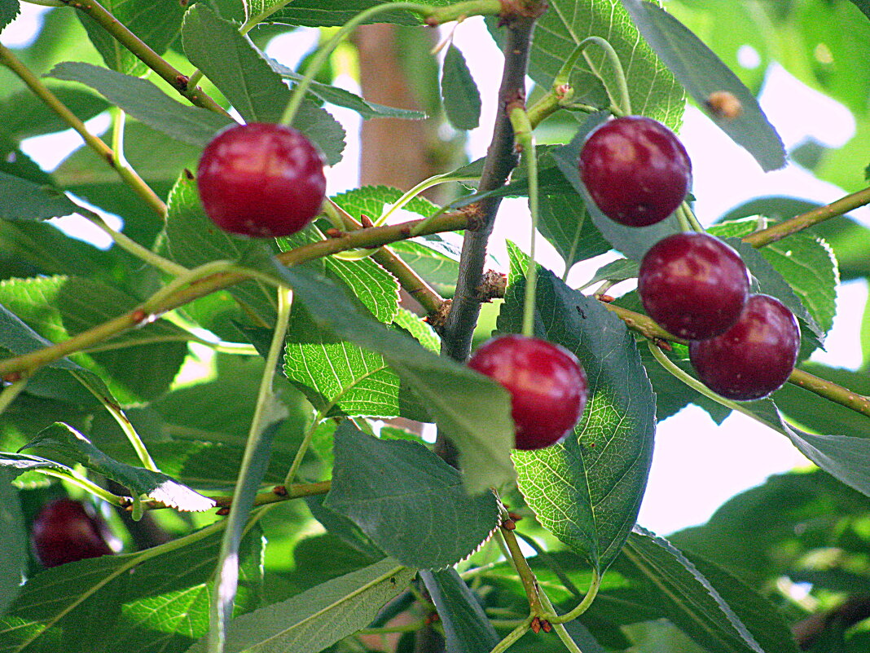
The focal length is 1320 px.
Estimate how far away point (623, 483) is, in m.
0.261
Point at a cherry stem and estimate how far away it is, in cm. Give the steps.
Location: (532, 165)
Edge pixels: (521, 106), (532, 336)
Apparent span = sqrt((532 - 521)^2 + (336 - 106)^2) = 230 px
True span ≈ 3.6 cm
Depth = focal length * true span / apparent span = 1320 * 3.6 / 230 = 20.7 cm
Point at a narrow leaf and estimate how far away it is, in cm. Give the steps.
Location: (604, 430)
Edge pixels: (576, 291), (602, 567)
Apparent span = sqrt((602 - 576)^2 + (567 - 291)^2) = 277 px
True span ≈ 5.4 cm
Depth = focal length * true span / apparent span = 1320 * 5.4 / 277 = 25.7 cm
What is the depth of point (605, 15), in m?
0.278
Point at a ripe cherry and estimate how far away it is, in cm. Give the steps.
Location: (261, 180)
Edge pixels: (196, 174), (325, 187)
Apparent span = sqrt((325 - 196)^2 + (187 - 174)^2) = 130 px
True span ≈ 1.9 cm
Depth = focal length * true span / apparent span = 1320 * 1.9 / 130 = 19.3 cm
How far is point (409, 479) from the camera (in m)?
0.236
